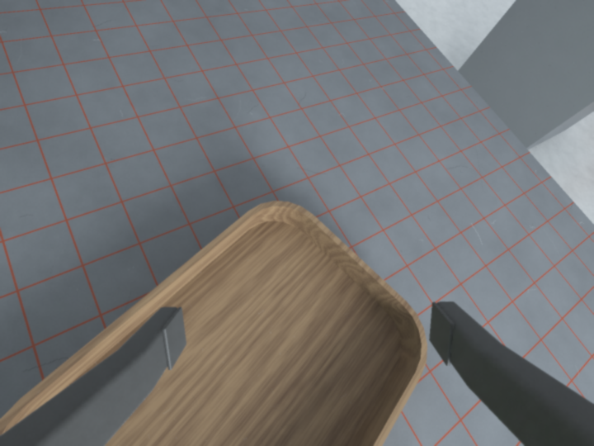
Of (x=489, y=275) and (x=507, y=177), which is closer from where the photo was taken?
(x=489, y=275)

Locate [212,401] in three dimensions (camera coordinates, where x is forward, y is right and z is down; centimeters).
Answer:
(16.7, -4.7, 9.8)

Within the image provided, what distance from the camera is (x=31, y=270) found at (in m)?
0.176

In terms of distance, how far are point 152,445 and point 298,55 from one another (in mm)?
326

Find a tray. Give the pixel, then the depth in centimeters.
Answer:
[266, 344], 18.6 centimeters

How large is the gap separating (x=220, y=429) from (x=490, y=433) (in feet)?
0.564

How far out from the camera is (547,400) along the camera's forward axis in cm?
7.5

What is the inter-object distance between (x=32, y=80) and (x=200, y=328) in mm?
222

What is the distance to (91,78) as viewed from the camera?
23.8 cm

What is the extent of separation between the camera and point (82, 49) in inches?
9.72

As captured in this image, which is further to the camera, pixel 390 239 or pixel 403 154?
pixel 403 154

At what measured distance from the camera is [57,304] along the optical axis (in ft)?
0.564

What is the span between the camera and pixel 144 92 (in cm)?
24.4

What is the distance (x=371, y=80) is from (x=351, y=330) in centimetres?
25.0

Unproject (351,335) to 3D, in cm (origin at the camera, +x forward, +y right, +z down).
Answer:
(20.0, 3.5, 7.4)

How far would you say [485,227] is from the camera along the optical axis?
0.269 meters

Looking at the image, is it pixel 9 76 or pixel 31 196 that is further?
pixel 9 76

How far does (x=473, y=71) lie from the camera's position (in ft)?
5.018
